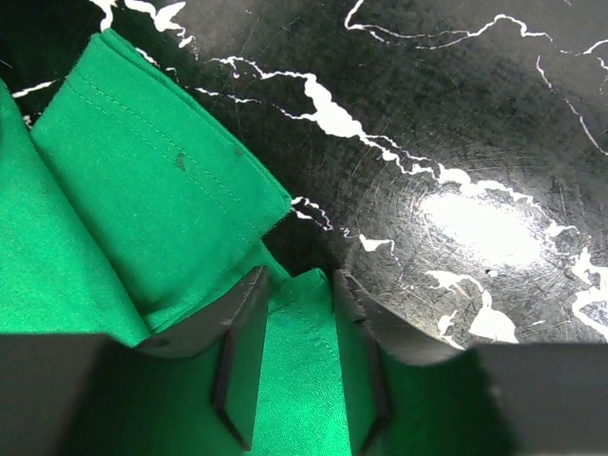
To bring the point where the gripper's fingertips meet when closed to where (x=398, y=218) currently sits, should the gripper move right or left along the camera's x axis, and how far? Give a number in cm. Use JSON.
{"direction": "right", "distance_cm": 3.9}

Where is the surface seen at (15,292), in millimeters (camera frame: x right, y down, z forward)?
(-118, 25, 149)

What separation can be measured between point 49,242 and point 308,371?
116 millimetres

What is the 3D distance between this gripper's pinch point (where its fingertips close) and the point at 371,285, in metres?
0.030

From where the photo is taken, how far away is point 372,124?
140 millimetres

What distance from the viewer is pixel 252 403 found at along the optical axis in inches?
4.15

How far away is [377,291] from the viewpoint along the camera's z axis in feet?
0.505

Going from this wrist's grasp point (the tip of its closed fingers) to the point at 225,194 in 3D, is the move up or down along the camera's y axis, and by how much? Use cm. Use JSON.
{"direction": "up", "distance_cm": 3.4}

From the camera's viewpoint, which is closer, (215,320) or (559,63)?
(215,320)

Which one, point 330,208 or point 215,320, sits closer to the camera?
point 215,320

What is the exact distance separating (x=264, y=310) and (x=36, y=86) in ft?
0.412

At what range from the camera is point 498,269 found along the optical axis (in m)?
0.149

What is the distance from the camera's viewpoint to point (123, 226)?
14.9cm

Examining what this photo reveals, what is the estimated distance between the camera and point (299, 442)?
164mm

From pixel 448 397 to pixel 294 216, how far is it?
4.39 inches

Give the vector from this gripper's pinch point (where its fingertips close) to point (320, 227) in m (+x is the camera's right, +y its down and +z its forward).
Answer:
(0.008, -0.021, 0.000)

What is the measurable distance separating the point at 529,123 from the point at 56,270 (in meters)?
0.191

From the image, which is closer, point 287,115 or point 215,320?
point 215,320

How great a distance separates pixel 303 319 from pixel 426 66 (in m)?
0.108

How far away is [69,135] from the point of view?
0.458 feet

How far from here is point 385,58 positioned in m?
0.134

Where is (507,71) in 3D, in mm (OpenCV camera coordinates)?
(73, -58, 133)

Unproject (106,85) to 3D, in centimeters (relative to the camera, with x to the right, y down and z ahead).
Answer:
(-7.2, -5.3, 13.2)

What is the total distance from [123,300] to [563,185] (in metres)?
0.178

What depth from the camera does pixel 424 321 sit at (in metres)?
0.155
